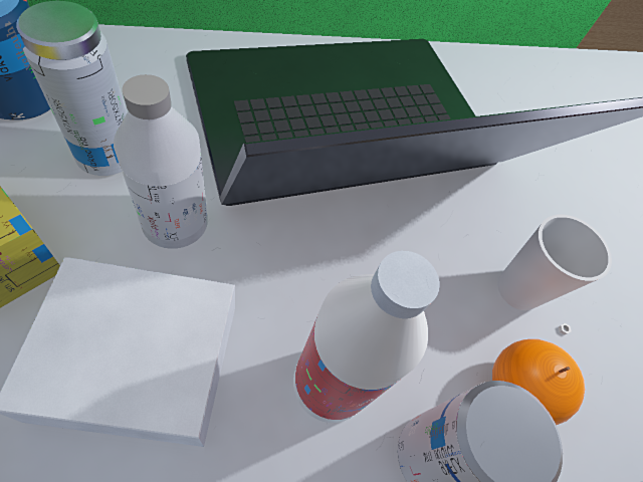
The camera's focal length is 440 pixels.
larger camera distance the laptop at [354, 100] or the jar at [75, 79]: The laptop.
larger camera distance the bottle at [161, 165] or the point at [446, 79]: The point at [446, 79].
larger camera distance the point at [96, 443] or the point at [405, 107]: The point at [405, 107].
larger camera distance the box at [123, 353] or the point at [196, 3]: The point at [196, 3].
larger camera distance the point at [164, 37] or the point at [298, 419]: The point at [164, 37].
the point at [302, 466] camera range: 13.5 inches.
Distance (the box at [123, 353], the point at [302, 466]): 6.3 inches.
